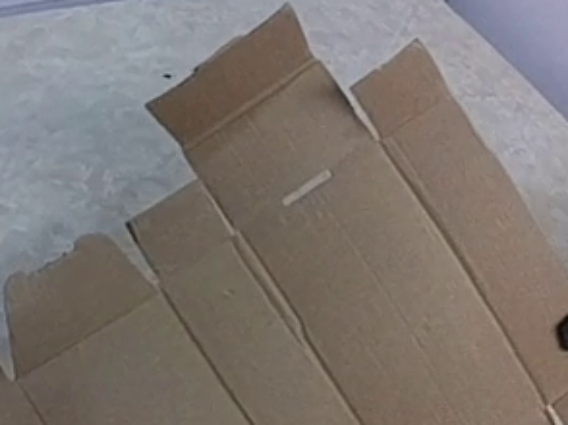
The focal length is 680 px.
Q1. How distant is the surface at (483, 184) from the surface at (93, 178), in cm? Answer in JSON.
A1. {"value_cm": 27.6}

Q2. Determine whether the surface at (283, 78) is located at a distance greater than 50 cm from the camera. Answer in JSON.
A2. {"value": false}

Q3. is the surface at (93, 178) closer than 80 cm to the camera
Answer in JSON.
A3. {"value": true}

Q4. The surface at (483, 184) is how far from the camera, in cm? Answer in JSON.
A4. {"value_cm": 33.5}

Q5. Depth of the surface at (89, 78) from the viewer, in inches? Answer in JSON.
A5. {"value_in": 21.5}

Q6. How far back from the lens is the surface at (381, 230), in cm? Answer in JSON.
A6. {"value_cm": 32.8}

